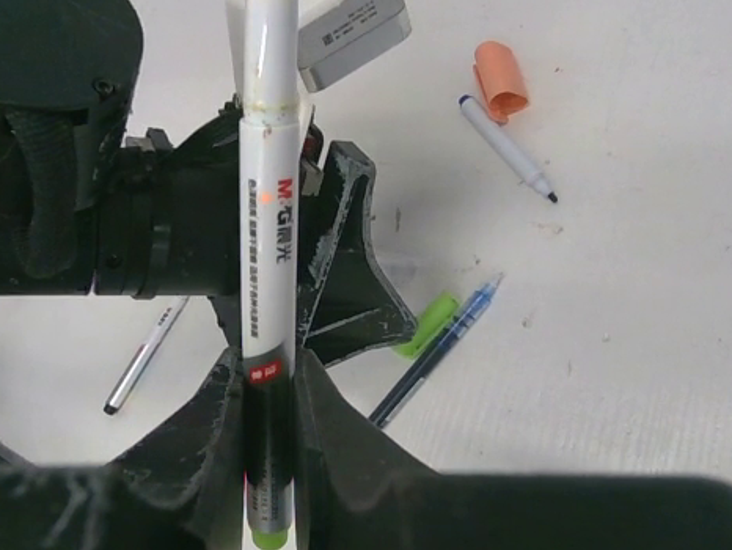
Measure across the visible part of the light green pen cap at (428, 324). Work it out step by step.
Actual size ~ 4.1 cm
Opposite edges: (400, 355), (454, 298)
Size in the image = sqrt((454 - 400)**2 + (355 - 298)**2) = 79 px
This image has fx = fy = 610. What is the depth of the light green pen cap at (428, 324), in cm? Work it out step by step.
Distance from the camera = focal length * actual size / size in the image = 610 * 4.1 / 79 = 31.7 cm
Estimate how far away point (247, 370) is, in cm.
11.9
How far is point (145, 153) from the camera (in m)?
0.22
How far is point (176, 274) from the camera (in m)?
0.23
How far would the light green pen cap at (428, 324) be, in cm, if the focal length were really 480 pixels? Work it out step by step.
Distance from the camera = focal length * actual size / size in the image = 480 * 4.1 / 79 = 24.9 cm
